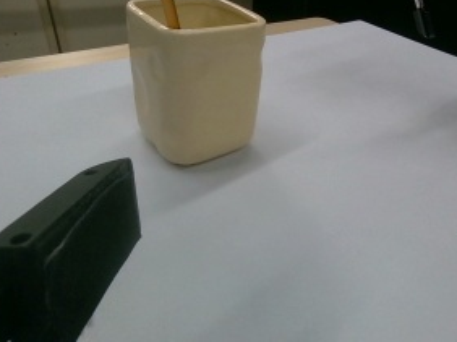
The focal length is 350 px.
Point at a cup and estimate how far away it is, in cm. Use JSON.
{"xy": [196, 62], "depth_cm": 22.5}
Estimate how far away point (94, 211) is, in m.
0.069
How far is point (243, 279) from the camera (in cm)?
20.5
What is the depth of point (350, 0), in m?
1.336
